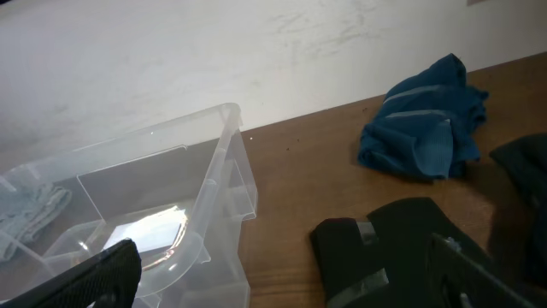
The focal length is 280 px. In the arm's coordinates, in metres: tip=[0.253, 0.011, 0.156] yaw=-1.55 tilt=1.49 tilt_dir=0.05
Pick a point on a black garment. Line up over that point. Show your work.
Black garment: pixel (521, 156)
Going straight down, the gripper lands: below the image
Offset right in the image ≈ 0.202 m
Offset up in the image ≈ 0.151 m
Image right, in the arm's axes = (cos(yaw), sin(yaw)) = (cos(-1.55), sin(-1.55)) = (0.021, -1.000)
Image up, in the arm's axes = (-sin(yaw), cos(yaw)) = (1.000, 0.021)
Move = offset right × image right + offset up × image up = 0.202 × (0.021, -1.000) + 0.151 × (1.000, 0.021) = (0.155, -0.199) m
New position = tip + move = (0.253, 0.011) + (0.155, -0.199) = (0.408, -0.188) m
Length of the move = √(0.155² + (-0.199)²) = 0.252 m
Lined up before the move (within 0.02 m)? 0.252 ≥ 0.02, so no
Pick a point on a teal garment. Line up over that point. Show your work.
Teal garment: pixel (419, 145)
Going straight down, the gripper lands: below the image
Offset right in the image ≈ 0.142 m
Offset up in the image ≈ 0.218 m
Image right, in the arm's axes = (cos(yaw), sin(yaw)) = (cos(-1.55), sin(-1.55)) = (0.021, -1.000)
Image up, in the arm's axes = (-sin(yaw), cos(yaw)) = (1.000, 0.021)
Move = offset right × image right + offset up × image up = 0.142 × (0.021, -1.000) + 0.218 × (1.000, 0.021) = (0.221, -0.137) m
New position = tip + move = (0.253, 0.011) + (0.221, -0.137) = (0.474, -0.126) m
Length of the move = √(0.221² + (-0.137)²) = 0.260 m
Lined up before the move (within 0.02 m)? 0.260 ≥ 0.02, so no
